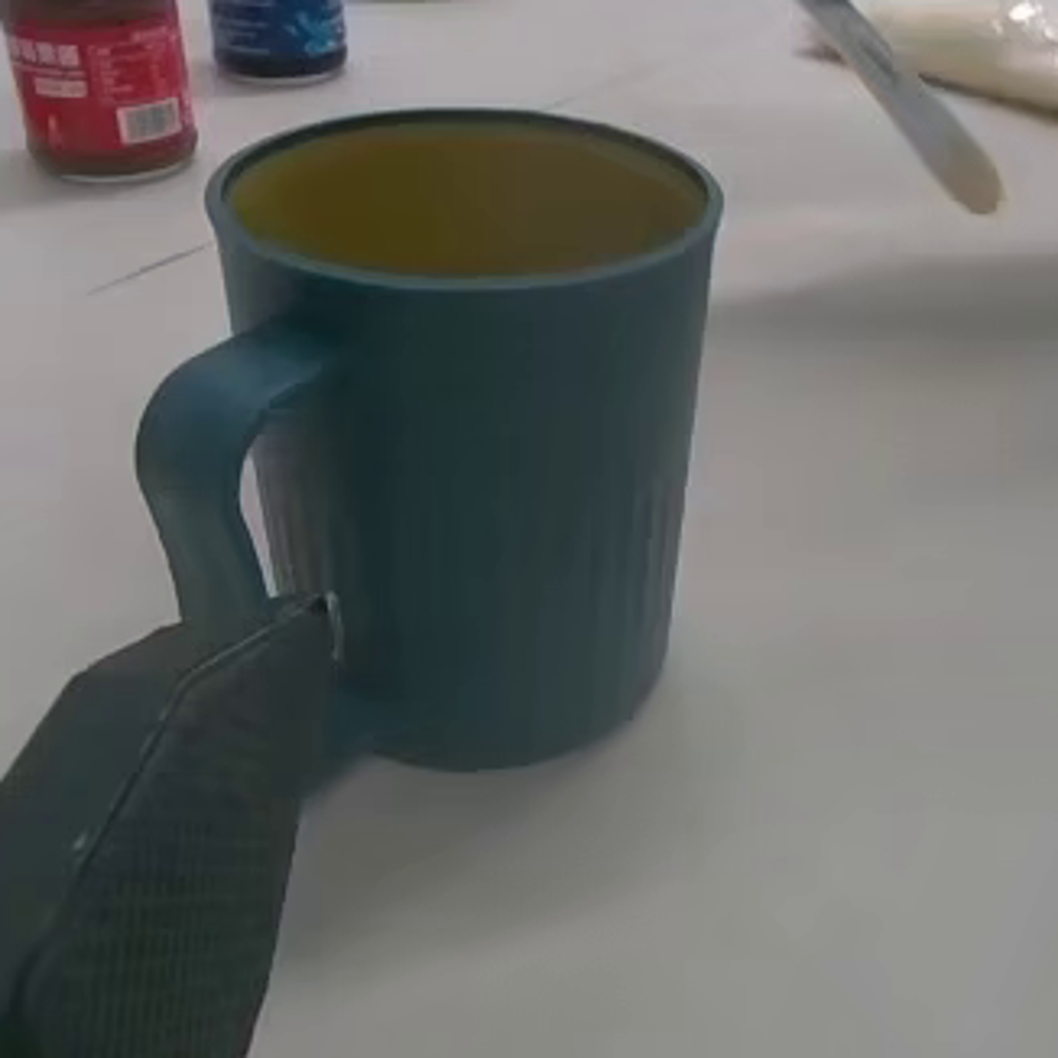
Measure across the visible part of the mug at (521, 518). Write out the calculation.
Actual span ≈ 11.8 cm
Edges: (449, 113), (563, 755)
Apparent span = √((563 − 449)² + (755 − 113)²) = 652 px
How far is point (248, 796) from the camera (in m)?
0.081
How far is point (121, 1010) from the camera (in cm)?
6.4
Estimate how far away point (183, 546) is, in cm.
17.3
